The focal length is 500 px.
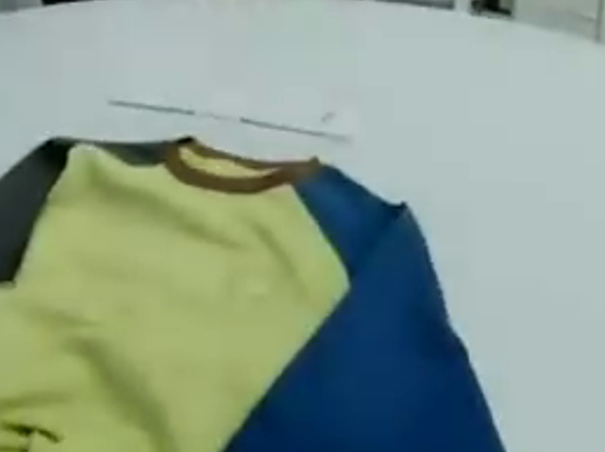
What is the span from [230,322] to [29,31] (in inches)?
41.24

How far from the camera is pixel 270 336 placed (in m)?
0.252

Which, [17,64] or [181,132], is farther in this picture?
[17,64]

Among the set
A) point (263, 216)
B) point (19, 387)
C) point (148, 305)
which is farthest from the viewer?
point (263, 216)

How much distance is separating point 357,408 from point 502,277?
0.142 meters

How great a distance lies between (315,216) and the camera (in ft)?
1.126

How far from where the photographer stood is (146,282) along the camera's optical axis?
28.7cm

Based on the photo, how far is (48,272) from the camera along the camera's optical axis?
0.291 meters

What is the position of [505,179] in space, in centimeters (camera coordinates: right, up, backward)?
(17.2, 3.9, -39.1)

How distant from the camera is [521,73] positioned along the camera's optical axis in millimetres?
599

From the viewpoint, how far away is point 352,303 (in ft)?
0.892

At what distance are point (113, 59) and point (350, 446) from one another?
2.207 feet

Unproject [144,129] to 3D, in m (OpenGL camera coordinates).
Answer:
(-0.156, 0.098, -0.476)

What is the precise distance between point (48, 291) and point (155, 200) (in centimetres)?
10.4

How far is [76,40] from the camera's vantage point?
0.819 m

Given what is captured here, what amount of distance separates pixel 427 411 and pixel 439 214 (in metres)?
0.166

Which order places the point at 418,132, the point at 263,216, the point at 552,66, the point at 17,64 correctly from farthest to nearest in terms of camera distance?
the point at 17,64, the point at 552,66, the point at 418,132, the point at 263,216

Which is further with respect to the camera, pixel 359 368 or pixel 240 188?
pixel 240 188

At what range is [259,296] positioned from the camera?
0.279 meters

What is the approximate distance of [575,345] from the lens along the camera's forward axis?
0.836 ft

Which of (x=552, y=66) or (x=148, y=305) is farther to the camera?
(x=552, y=66)

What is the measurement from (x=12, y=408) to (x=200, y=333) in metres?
0.104

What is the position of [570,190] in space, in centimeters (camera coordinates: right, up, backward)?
(23.3, 3.1, -38.0)
